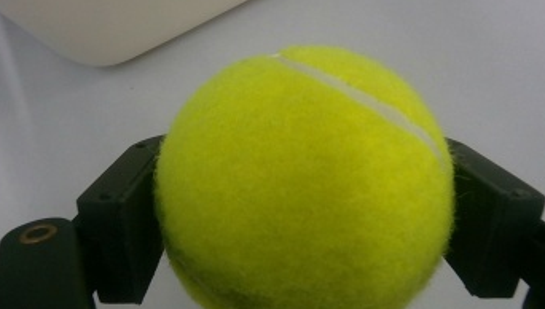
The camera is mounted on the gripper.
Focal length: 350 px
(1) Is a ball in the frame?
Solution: yes
